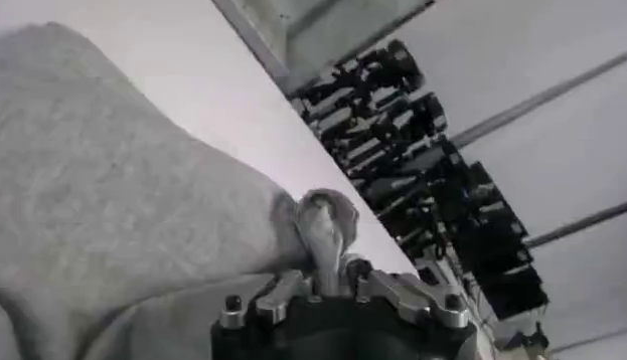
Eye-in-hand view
The 3D distance between the spot at (597, 150) and the spot at (583, 323) comes to 2.30 metres.
As the crow flies, the spot at (350, 173) to the spot at (518, 144) is 1.20 metres.
The spot at (583, 323) sits 3.34 metres from the camera.
Depth-wise, of the spot at (417, 158) and the spot at (597, 150), the nearer is the spot at (417, 158).
